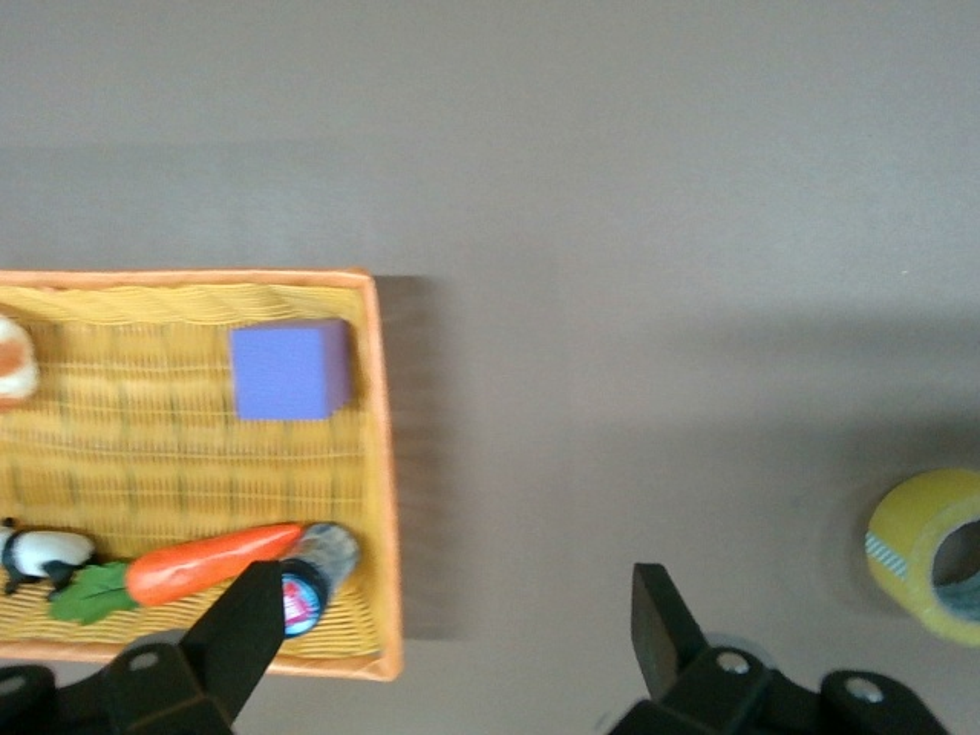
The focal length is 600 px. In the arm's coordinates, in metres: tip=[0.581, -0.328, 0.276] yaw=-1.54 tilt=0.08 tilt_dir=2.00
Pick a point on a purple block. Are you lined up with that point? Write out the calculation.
Purple block: at (287, 371)
Where the gripper would land: (508, 412)
Error right in the image ~ -0.138 m
Error up in the image ~ 0.041 m
Image right, in the arm's axes = (cos(yaw), sin(yaw)) = (cos(-1.54), sin(-1.54)) = (0.031, -1.000)
Image up, in the arm's axes = (-sin(yaw), cos(yaw)) = (1.000, 0.031)
Move = error right * image right + error up * image up = -0.138 * (0.031, -1.000) + 0.041 * (1.000, 0.031) = (0.037, 0.139) m
Goal = tip + move = (0.581, -0.328) + (0.037, 0.139) = (0.618, -0.189) m
Length of the move = sqrt(0.037**2 + 0.139**2) = 0.144 m
Lined up (within 0.02 m)? 0.144 >= 0.02, so no
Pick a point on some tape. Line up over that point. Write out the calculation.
Tape: at (930, 552)
Where the gripper would land: (508, 412)
Error right in the image ~ 0.276 m
Error up in the image ~ -0.085 m
Image right, in the arm's axes = (cos(yaw), sin(yaw)) = (cos(-1.54), sin(-1.54)) = (0.031, -1.000)
Image up, in the arm's axes = (-sin(yaw), cos(yaw)) = (1.000, 0.031)
Move = error right * image right + error up * image up = 0.276 * (0.031, -1.000) + (-0.085) * (1.000, 0.031) = (-0.076, -0.279) m
Goal = tip + move = (0.581, -0.328) + (-0.076, -0.279) = (0.505, -0.607) m
Length of the move = sqrt((-0.076)**2 + (-0.279)**2) = 0.289 m
Lined up to begin with (within 0.02 m)? 0.289 >= 0.02, so no
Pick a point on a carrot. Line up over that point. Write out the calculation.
Carrot: at (215, 562)
Where the gripper would land: (508, 412)
Error right in the image ~ -0.220 m
Error up in the image ~ -0.107 m
Image right, in the arm's axes = (cos(yaw), sin(yaw)) = (cos(-1.54), sin(-1.54)) = (0.031, -1.000)
Image up, in the arm's axes = (-sin(yaw), cos(yaw)) = (1.000, 0.031)
Move = error right * image right + error up * image up = -0.220 * (0.031, -1.000) + (-0.107) * (1.000, 0.031) = (-0.114, 0.217) m
Goal = tip + move = (0.581, -0.328) + (-0.114, 0.217) = (0.467, -0.111) m
Length of the move = sqrt((-0.114)**2 + 0.217**2) = 0.245 m
Lined up to begin with (within 0.02 m)? 0.245 >= 0.02, so no
